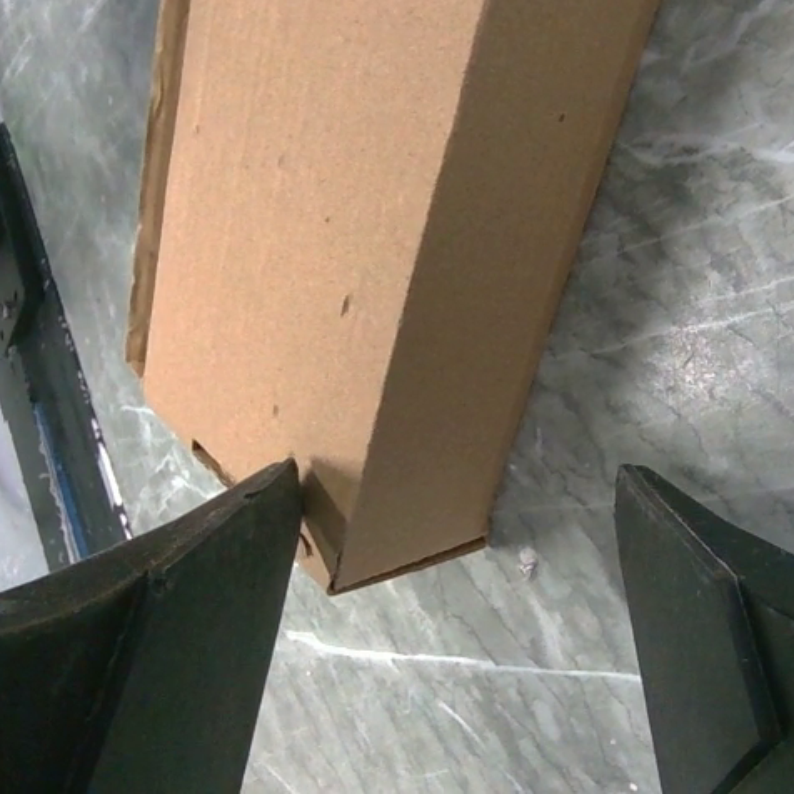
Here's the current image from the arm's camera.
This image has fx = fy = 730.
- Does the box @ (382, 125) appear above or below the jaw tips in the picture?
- above
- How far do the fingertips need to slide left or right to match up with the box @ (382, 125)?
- 1.2 centimetres left
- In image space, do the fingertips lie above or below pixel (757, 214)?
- below
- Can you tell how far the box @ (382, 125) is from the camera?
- 12.5 centimetres
